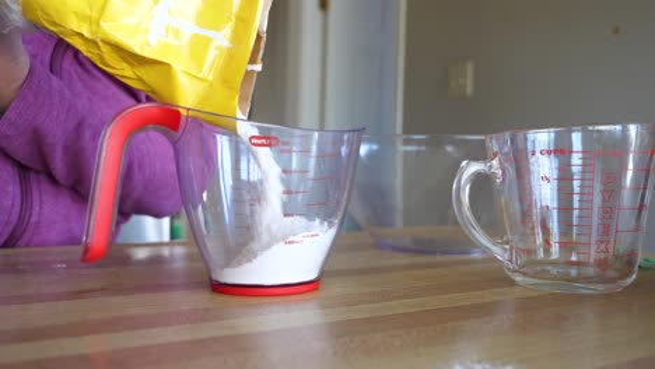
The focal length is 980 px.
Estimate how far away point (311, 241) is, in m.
0.699
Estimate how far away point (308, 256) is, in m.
0.702
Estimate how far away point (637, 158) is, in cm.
70.5
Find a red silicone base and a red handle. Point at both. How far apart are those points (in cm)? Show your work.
Red silicone base: pixel (265, 288), depth ≈ 69.1 cm
Red handle: pixel (112, 171), depth ≈ 64.9 cm
Gap in the image plane ≈ 12.8 cm
Depth gap = 69.1 - 64.9 = 4.2 cm
Straight-line distance = sqrt(gap in the image plane^2 + depth gap^2) = sqrt(12.8^2 + 4.2^2) = 13.5 cm
